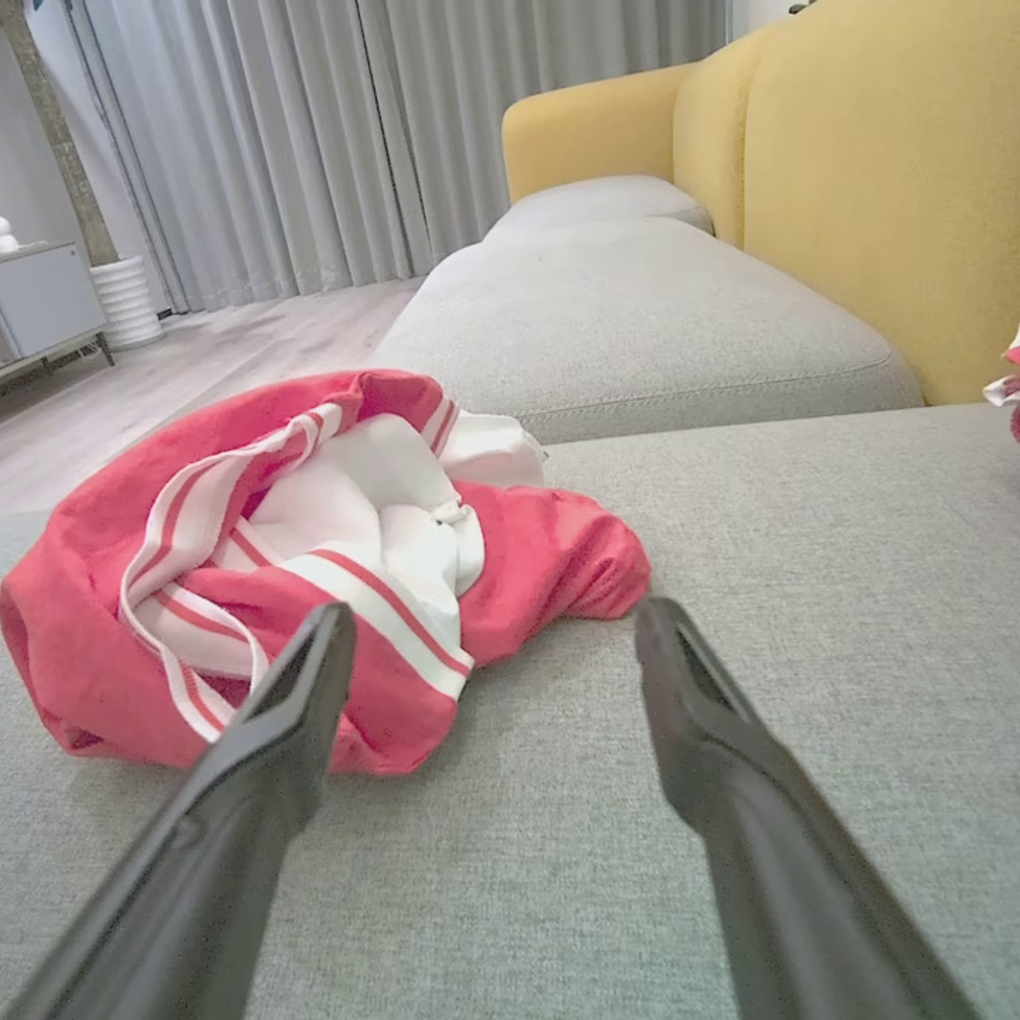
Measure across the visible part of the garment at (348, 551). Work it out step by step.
Actual size ≈ 20.1 cm
Edge pixels: (75, 753), (519, 426)
Size in pixels = √((519 - 75)² + (753 - 426)²) = 551 px
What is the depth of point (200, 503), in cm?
21.8
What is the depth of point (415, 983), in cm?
16.9
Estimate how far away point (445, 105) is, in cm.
323.3
